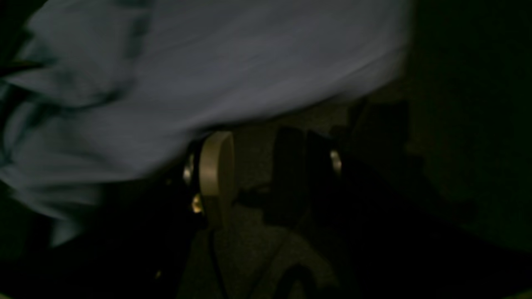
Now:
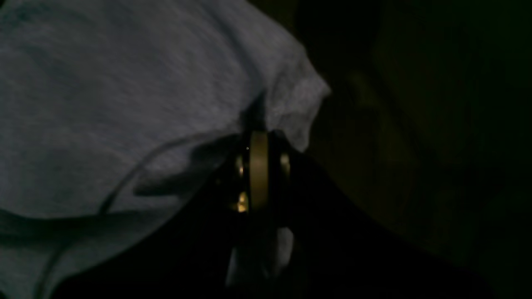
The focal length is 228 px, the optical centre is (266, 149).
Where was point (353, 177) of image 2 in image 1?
[492, 149]
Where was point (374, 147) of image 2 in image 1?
[509, 130]
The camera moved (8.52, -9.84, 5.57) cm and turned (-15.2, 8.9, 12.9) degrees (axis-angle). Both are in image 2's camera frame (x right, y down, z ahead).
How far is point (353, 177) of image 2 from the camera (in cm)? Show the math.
In image 1: (492, 149)
Lens distortion: small
Without the rotation = (492, 149) rotated by (15.2, -8.9, -12.9) degrees = (430, 47)
Disparity in y = 47 - 177 = -130 px
Pixels from centre = 47 - 149 = -102 px
Depth = (focal length * move down - pixels from centre * move ahead) / disparity = (228 * (-9.84) - (-102) * 5.57) / (-130) = (-2243.52 - (-568.14)) / (-130) = -1675.38 / (-130) = 12.9 cm
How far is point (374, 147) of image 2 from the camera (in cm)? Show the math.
In image 1: (509, 130)
Lens distortion: small
Without the rotation = (509, 130) rotated by (15.2, -8.9, -12.9) degrees = (444, 25)
Disparity in y = 25 - 147 = -122 px
Pixels from centre = 25 - 149 = -124 px
Depth = (focal length * move down - pixels from centre * move ahead) / disparity = (228 * (-9.84) - (-124) * 5.57) / (-122) = (-2243.52 - (-690.68)) / (-122) = -1552.84 / (-122) = 12.7 cm
